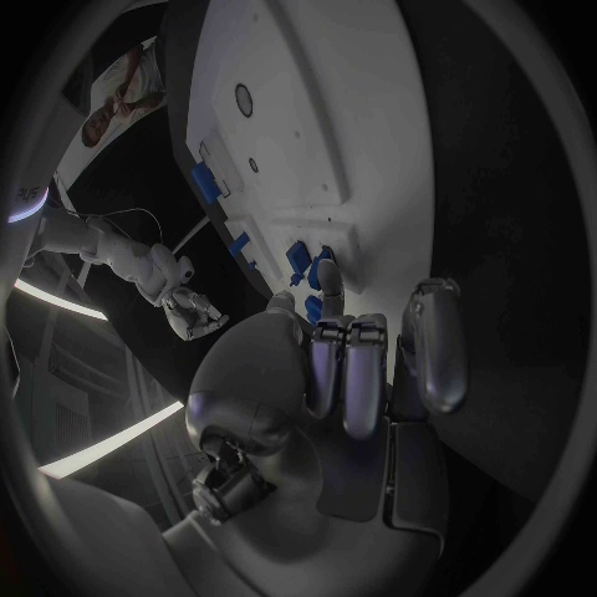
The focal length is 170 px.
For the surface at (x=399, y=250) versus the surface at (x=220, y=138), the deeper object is the surface at (x=220, y=138).
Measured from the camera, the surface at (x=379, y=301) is 5 inches away.
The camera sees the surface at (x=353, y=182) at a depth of 3 inches.
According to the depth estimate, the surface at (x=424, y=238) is 3 inches from the camera.
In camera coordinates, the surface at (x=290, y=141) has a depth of 4 inches.
